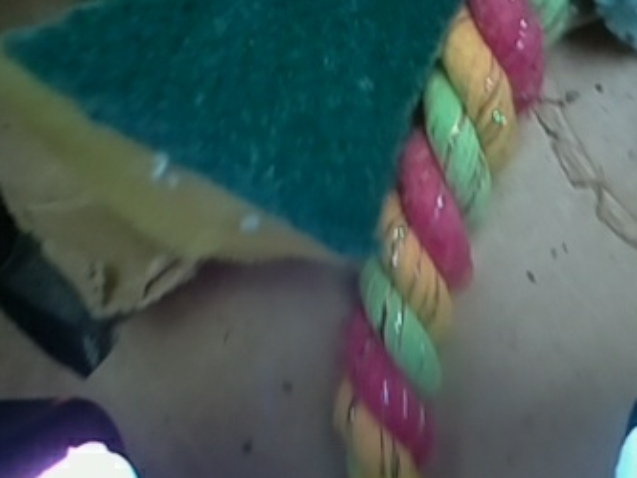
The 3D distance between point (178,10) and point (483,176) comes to 6 cm.
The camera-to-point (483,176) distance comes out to 10 cm.
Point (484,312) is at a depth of 12 cm.
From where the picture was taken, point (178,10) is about 7 cm away.
